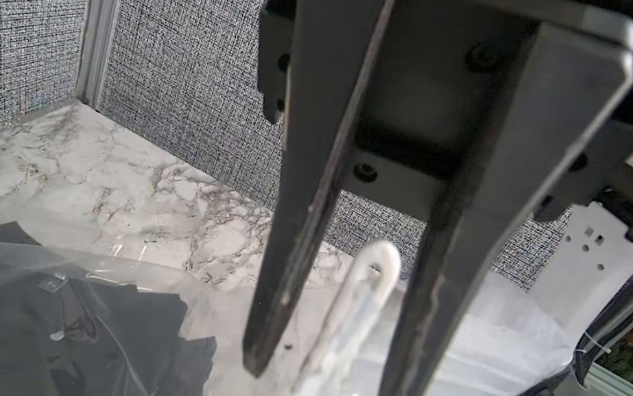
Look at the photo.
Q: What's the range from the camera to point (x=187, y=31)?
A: Around 0.774 meters
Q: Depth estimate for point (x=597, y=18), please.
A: Around 0.100 meters
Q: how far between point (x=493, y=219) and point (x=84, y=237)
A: Around 0.538 meters
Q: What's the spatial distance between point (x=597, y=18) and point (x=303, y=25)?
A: Around 0.057 meters
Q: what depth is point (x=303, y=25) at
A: Around 0.106 meters
